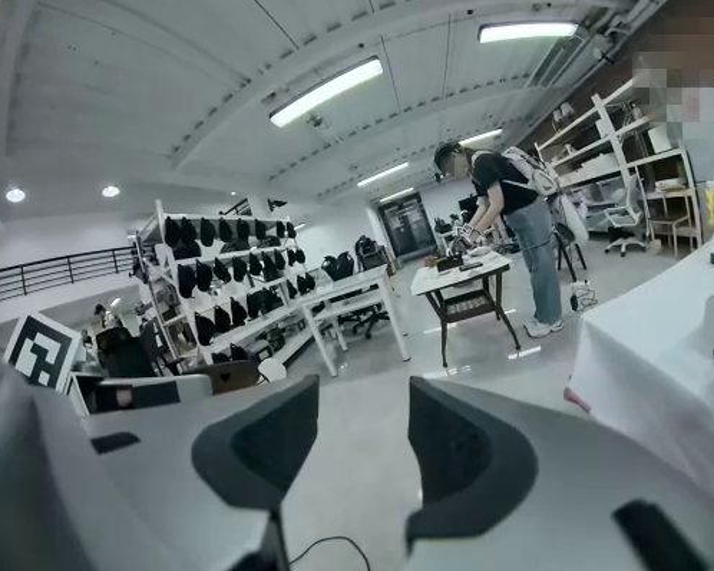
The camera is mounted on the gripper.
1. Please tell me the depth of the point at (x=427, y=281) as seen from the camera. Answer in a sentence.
Looking through the camera, the point at (x=427, y=281) is about 1.41 m away.
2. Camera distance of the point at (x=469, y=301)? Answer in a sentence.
The z-distance from the camera to the point at (x=469, y=301) is 1.64 m.
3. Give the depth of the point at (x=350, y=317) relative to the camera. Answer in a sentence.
The point at (x=350, y=317) has a depth from the camera of 3.36 m.
